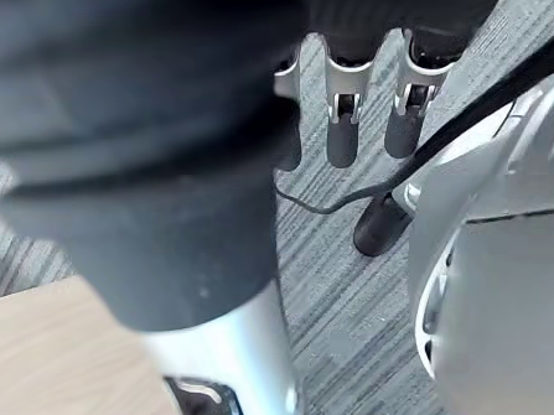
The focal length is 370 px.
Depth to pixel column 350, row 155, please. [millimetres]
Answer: 213mm from the camera.
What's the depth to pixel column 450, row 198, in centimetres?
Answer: The camera is 20cm from pixel column 450, row 198.
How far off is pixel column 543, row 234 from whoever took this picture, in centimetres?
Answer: Roughly 10cm.
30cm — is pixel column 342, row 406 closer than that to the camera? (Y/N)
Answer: N
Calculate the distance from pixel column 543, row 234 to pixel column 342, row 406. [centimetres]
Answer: 61cm or so.
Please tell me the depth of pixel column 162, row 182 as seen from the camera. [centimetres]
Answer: Roughly 5cm.
